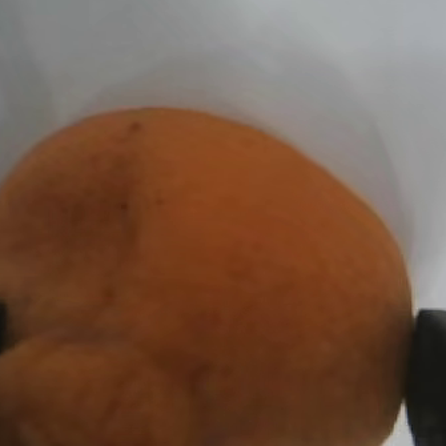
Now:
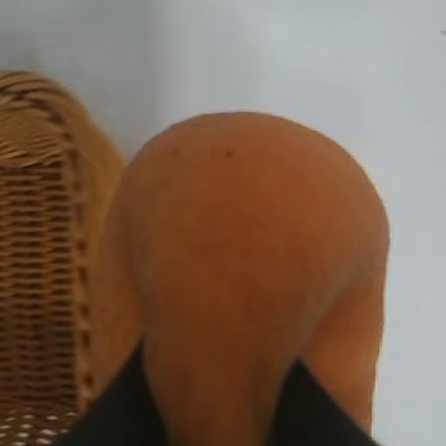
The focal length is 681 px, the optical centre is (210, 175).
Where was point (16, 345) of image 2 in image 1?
out of view
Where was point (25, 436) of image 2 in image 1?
out of view
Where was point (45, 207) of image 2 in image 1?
out of view
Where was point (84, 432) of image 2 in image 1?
on the gripper
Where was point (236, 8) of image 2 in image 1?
out of view
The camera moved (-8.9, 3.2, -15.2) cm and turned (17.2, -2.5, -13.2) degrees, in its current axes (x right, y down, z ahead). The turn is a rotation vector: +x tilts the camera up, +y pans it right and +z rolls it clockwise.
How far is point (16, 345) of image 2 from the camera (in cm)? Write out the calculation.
Match in image 1: out of view, so can't triangulate
Estimated depth ≈ 34.8 cm
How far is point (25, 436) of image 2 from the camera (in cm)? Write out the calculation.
Match in image 1: out of view, so can't triangulate
Estimated depth ≈ 32.6 cm
